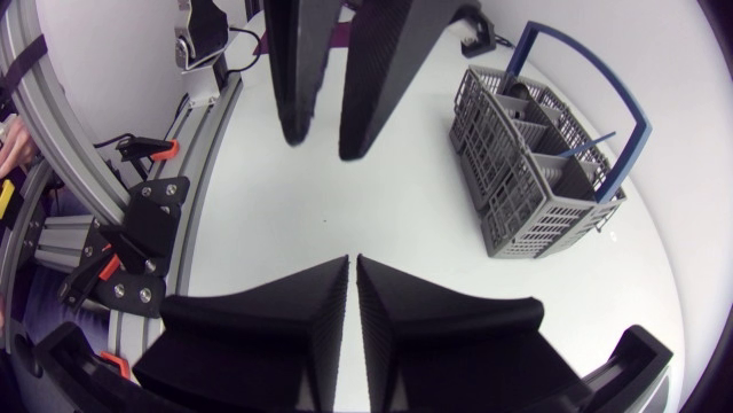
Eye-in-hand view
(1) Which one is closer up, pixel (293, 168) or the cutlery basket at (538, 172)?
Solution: cutlery basket at (538, 172)
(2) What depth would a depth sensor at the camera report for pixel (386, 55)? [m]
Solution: 0.06
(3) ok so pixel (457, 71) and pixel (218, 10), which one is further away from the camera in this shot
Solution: pixel (457, 71)
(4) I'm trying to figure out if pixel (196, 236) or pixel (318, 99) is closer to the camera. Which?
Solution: pixel (196, 236)
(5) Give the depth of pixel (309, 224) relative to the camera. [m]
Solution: 0.27
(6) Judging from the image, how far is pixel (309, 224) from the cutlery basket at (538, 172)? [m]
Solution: 0.23
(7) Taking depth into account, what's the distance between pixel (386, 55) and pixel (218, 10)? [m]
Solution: 0.38
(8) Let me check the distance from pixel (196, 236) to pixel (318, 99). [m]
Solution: 0.29
